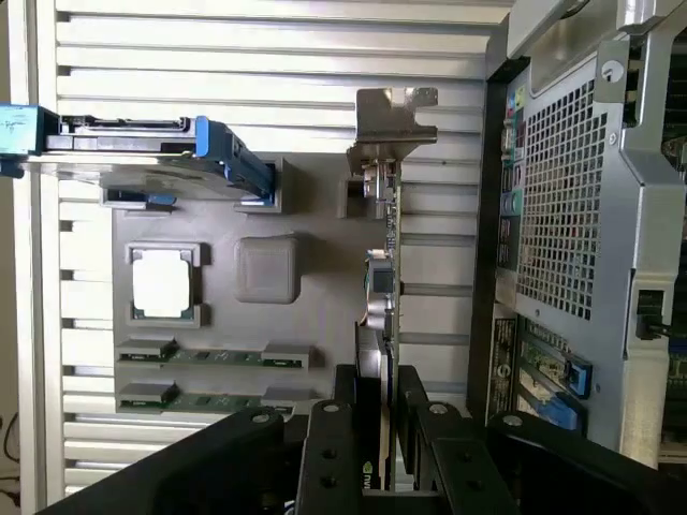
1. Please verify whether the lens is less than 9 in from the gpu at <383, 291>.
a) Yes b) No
a
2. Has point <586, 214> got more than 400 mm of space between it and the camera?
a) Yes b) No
b
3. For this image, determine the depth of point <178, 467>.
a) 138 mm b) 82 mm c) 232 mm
b
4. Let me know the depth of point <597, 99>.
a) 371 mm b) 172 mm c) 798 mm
b
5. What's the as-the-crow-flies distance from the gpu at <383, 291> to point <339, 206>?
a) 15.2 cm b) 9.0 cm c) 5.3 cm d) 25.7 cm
a
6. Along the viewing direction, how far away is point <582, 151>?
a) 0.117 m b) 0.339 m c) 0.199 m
c
